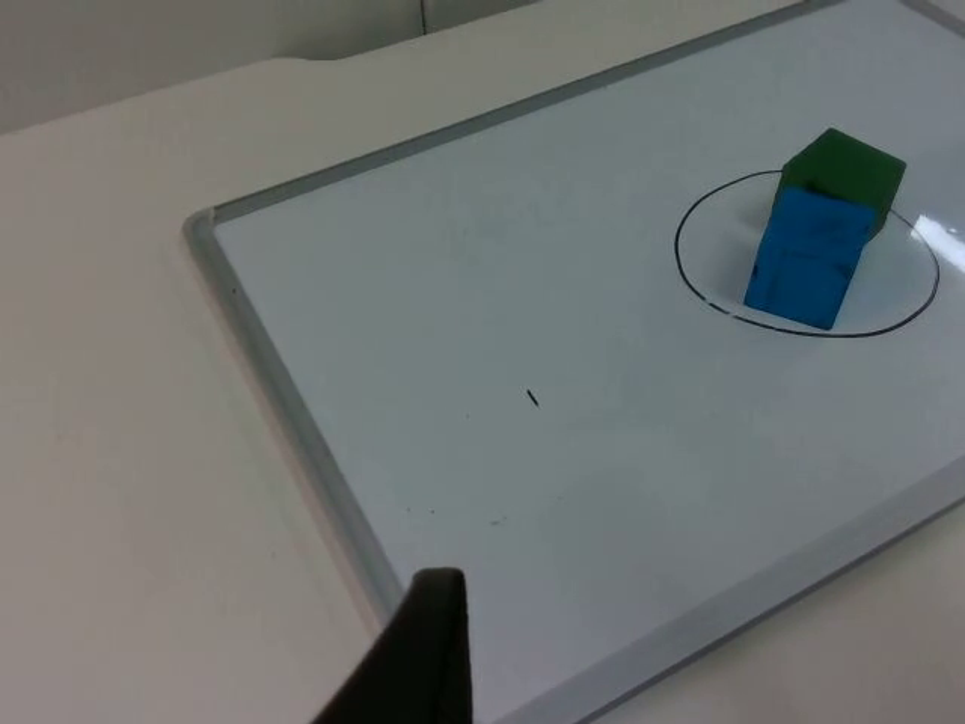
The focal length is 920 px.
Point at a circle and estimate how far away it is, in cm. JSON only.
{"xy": [718, 237], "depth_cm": 56.1}
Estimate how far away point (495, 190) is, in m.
0.599
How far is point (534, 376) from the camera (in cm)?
49.6
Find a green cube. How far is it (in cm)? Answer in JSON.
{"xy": [839, 166], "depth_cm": 51.7}
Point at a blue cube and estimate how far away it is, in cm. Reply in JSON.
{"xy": [816, 237], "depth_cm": 48.2}
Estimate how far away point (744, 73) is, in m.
0.676
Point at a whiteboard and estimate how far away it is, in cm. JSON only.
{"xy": [517, 406], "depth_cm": 48.2}
